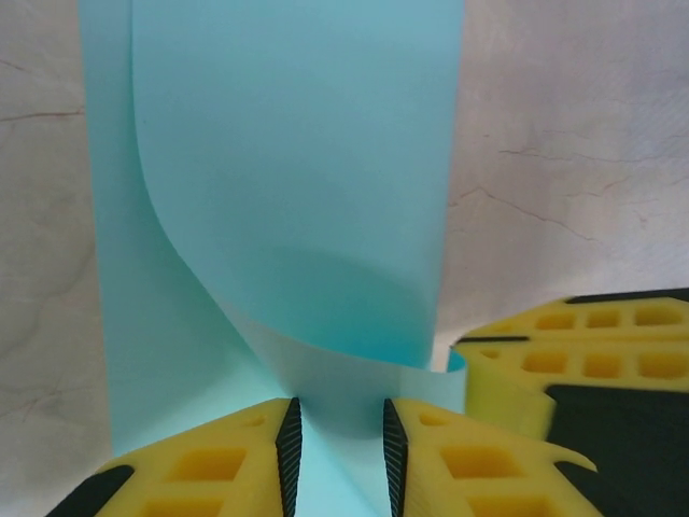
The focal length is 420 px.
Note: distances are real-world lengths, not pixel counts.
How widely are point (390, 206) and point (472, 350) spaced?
0.05 m

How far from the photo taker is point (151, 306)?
0.302 feet

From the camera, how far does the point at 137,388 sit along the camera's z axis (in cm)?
9.3

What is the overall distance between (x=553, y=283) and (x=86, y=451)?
7.12 inches

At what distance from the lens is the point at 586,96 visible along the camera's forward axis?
0.18 meters

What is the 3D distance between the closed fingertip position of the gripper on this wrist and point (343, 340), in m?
0.03

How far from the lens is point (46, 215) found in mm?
79

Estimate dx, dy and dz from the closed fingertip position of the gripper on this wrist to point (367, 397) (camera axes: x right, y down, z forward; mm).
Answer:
(8, 4, 27)

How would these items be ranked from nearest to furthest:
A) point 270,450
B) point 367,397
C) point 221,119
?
point 270,450, point 221,119, point 367,397

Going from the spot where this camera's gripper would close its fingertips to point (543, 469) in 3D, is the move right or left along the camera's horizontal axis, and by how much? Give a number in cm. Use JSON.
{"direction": "right", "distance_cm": 2.9}

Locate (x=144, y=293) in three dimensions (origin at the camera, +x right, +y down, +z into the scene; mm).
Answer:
(-42, 7, 91)

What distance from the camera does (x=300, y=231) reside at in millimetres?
109

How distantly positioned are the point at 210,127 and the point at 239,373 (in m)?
0.06

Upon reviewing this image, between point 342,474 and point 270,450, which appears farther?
point 342,474

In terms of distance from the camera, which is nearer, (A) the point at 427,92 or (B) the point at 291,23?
(B) the point at 291,23

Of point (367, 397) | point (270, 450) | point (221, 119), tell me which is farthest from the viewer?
point (367, 397)

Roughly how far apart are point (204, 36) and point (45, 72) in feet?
0.10

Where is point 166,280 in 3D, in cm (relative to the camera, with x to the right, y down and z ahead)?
(-3.8, 0.5, 9.3)

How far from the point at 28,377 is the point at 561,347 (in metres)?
0.12

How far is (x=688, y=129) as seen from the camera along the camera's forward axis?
0.795 ft

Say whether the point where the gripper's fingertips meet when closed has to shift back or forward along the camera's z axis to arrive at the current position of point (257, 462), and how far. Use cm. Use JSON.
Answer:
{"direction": "back", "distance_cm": 2.9}

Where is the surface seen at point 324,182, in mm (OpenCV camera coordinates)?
(-4, -20, 111)

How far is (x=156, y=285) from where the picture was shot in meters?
0.09

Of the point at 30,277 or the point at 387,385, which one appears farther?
the point at 387,385

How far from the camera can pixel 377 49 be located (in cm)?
11.3

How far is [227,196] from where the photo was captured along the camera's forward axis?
97 millimetres

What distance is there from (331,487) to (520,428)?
2.39 inches
